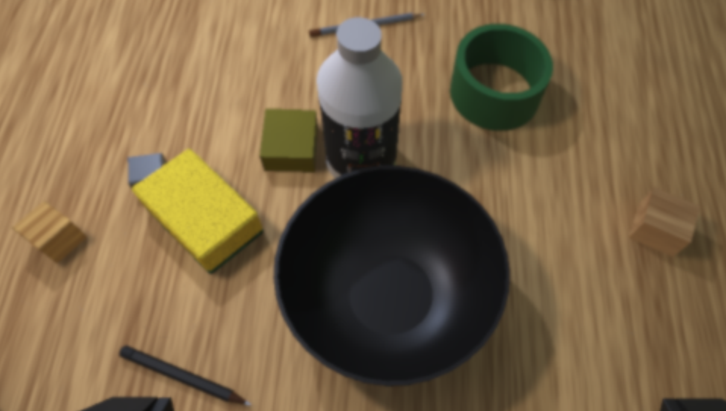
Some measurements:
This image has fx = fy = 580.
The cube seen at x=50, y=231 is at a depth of 46.9 centimeters.
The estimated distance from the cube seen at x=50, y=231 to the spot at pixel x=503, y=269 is 34.4 centimeters.
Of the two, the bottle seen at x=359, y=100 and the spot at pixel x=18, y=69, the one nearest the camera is the bottle seen at x=359, y=100.
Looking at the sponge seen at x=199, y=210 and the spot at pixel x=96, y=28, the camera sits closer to the sponge seen at x=199, y=210.
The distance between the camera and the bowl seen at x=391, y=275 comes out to 47.4 centimeters.
